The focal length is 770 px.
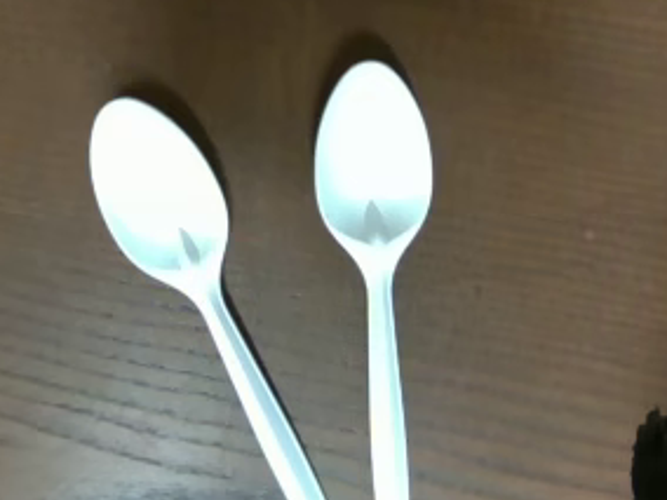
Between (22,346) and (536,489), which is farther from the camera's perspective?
(536,489)

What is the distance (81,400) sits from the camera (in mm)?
250

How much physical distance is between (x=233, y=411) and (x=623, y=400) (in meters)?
0.130

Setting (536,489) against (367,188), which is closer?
(367,188)

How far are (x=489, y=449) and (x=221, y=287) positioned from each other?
104 mm

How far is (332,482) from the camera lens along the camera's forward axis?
0.260 meters

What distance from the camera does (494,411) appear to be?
0.866ft

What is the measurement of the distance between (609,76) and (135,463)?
0.668 feet

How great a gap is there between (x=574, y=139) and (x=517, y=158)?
0.020 m

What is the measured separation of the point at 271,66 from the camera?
24.7cm

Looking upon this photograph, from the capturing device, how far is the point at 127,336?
0.818 feet

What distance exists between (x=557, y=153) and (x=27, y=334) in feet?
0.609

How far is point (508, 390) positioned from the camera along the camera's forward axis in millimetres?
264

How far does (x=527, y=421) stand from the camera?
10.45 inches

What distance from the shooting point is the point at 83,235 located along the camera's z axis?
0.804ft

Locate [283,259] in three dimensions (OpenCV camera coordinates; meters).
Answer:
(-0.017, 0.003, 0.252)

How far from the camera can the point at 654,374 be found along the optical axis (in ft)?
0.881

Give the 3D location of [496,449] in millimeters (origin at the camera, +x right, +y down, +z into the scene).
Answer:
(53, 66, 265)

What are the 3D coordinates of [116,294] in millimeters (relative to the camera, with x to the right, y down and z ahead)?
(-72, 15, 248)

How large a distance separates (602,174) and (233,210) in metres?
0.124
